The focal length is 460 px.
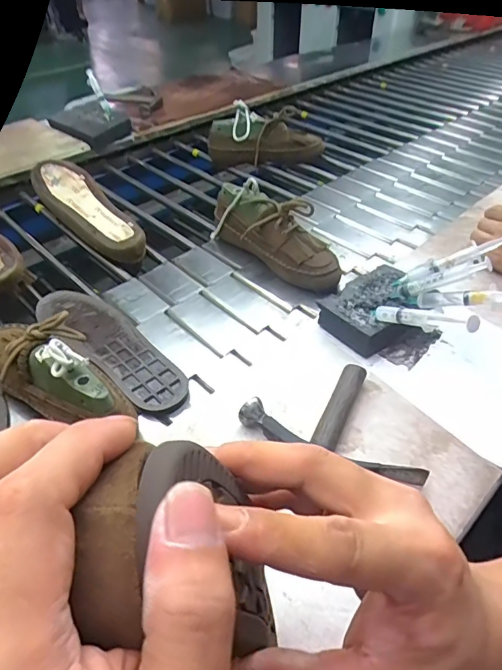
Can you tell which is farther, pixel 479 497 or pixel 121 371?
pixel 121 371

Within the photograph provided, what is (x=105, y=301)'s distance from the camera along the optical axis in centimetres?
67.3

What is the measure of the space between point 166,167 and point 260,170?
0.687 ft

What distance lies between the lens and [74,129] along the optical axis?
0.99m

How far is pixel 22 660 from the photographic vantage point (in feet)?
0.33

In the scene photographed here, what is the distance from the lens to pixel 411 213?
2.900 feet

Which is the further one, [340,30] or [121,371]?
[340,30]

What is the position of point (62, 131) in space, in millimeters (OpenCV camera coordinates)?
(-423, -455, 1036)

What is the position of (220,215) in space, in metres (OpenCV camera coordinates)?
(-0.051, -0.201, 0.780)

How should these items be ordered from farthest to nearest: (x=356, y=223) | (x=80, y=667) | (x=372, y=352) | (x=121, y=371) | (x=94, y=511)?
(x=356, y=223) → (x=121, y=371) → (x=372, y=352) → (x=94, y=511) → (x=80, y=667)

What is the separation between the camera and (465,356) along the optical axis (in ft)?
1.71

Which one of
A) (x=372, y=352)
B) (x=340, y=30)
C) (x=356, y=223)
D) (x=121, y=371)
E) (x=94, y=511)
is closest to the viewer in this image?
(x=94, y=511)

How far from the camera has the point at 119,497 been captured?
136 millimetres

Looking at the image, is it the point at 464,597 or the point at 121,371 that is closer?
the point at 464,597

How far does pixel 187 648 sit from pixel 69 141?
1.10m

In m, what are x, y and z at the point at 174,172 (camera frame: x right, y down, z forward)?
(-0.168, -0.355, 1.013)

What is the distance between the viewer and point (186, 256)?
0.76 metres

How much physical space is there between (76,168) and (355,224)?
1.687 feet

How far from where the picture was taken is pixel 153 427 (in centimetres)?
52.1

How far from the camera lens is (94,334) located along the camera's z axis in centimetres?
61.7

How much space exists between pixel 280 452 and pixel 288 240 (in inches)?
20.80

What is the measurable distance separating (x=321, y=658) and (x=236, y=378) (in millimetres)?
397

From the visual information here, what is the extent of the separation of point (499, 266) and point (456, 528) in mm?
384
